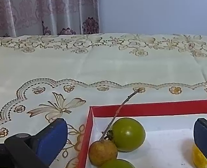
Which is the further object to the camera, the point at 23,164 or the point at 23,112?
the point at 23,112

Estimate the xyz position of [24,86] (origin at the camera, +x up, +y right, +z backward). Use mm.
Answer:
(-6, -127, -374)

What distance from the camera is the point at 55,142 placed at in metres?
0.12

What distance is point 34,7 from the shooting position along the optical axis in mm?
969

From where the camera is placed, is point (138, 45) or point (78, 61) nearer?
point (78, 61)

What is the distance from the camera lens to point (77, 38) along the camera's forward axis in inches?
22.01

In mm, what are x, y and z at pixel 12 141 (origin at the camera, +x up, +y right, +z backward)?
(-25, -39, -94)

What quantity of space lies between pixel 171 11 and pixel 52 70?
2.875ft

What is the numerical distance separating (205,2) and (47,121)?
39.33 inches

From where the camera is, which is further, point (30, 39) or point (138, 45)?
point (30, 39)

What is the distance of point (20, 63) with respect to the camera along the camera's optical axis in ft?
1.49

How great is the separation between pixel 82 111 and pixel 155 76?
141 millimetres

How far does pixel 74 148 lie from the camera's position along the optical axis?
251 millimetres

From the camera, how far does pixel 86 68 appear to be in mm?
420

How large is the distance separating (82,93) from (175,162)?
0.574ft

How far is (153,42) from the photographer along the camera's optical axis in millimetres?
512

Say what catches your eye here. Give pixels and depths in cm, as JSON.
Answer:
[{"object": "embroidered tablecloth", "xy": [37, 76], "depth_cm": 40.5}, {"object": "stem", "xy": [119, 109], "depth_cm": 25.4}]

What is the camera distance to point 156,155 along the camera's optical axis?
0.755ft
